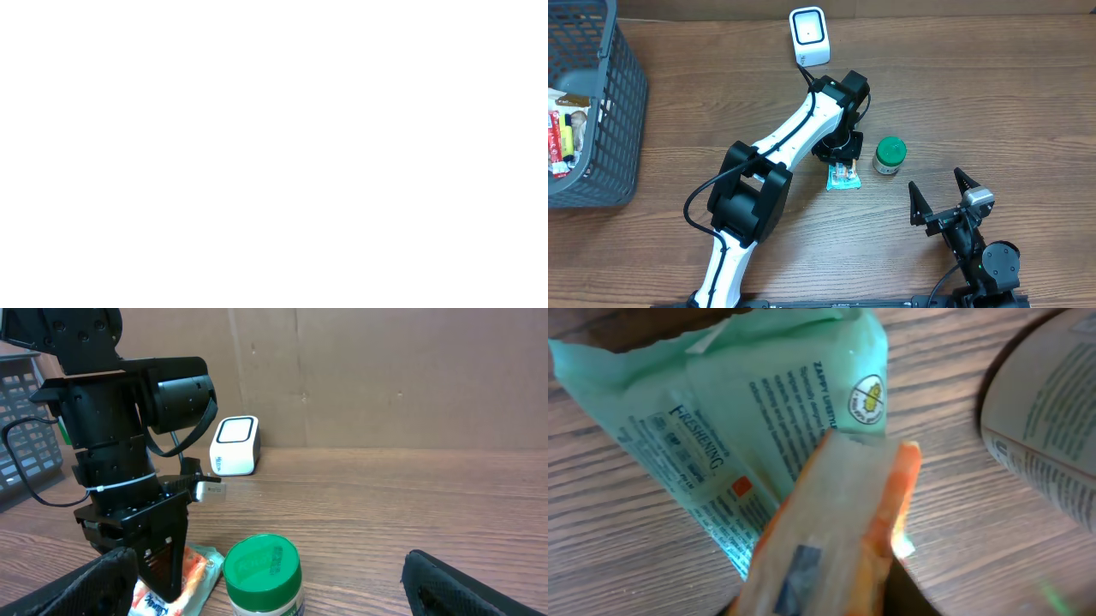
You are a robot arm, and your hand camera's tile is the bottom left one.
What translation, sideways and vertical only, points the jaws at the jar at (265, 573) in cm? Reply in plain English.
0.5 cm to the left and 10.4 cm down, then it's aligned.
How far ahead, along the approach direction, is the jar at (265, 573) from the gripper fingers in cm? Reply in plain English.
Close to 9.3 cm.
